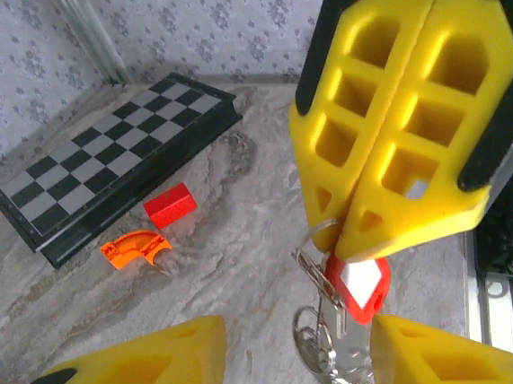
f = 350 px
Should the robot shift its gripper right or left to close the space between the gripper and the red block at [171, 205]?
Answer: Left.
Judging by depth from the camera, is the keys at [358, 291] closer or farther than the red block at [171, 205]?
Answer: Closer.
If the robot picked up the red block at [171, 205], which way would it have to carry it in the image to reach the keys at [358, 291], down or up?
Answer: Down.
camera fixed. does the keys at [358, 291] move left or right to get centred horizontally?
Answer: Left.
